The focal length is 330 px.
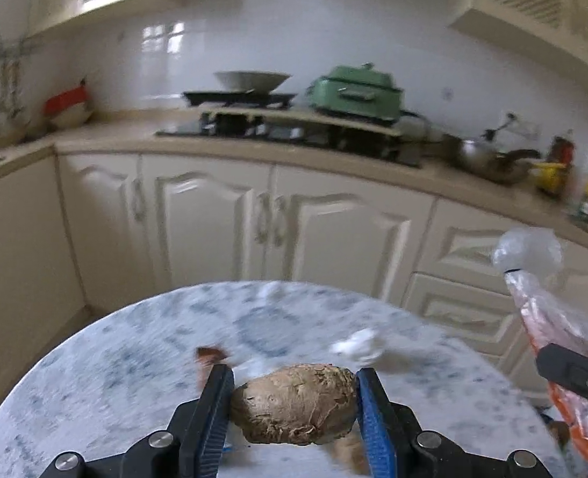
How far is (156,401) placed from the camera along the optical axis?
278mm

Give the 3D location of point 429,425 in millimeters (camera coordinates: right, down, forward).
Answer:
(134, 176, 281)

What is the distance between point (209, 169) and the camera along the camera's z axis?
928mm

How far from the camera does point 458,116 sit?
118.5cm

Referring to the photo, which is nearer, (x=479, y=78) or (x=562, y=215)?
(x=562, y=215)

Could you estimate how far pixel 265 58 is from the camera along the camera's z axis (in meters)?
1.250

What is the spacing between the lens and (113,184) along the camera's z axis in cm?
100.8

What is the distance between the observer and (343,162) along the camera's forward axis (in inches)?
33.42

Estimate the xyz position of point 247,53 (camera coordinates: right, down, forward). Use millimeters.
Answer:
(-184, -765, 1254)

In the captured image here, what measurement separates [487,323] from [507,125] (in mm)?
796

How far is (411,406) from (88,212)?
1.189 meters

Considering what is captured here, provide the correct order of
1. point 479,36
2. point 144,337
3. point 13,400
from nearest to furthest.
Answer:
1. point 13,400
2. point 144,337
3. point 479,36

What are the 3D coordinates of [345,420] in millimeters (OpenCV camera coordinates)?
(17, 58, 99)

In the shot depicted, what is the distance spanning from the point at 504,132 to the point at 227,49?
114.9cm

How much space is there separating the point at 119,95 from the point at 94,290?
0.913 metres

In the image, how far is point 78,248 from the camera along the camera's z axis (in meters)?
1.168

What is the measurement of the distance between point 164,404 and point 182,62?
1.433 meters

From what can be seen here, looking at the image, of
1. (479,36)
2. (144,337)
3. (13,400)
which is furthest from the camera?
(479,36)

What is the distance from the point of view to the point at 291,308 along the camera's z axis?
0.424 metres

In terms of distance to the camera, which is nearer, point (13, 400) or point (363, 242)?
point (13, 400)

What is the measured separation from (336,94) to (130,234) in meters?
0.784

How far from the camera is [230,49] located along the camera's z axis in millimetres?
1256
